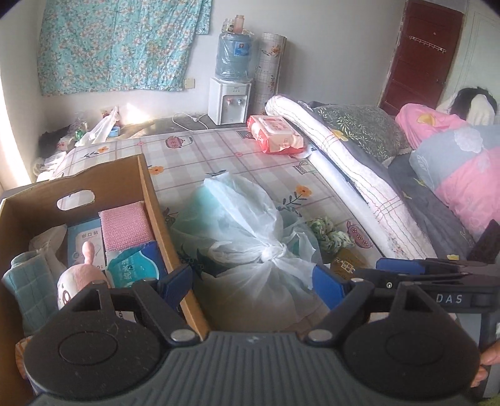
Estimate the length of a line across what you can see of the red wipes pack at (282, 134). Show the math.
Physical span ≈ 13.7 cm
Edges: (251, 134), (301, 135)
Span in the image = √((301 − 251)² + (135 − 134)²) = 50 px
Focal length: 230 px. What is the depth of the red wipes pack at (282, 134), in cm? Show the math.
Depth = focal length × physical span ÷ span in the image = 230 × 13.7 ÷ 50 = 63.0 cm
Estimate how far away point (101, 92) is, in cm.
138.4
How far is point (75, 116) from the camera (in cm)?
139.5
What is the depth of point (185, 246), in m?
0.286
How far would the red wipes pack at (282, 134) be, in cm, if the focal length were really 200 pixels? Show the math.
Depth = focal length × physical span ÷ span in the image = 200 × 13.7 ÷ 50 = 54.8 cm
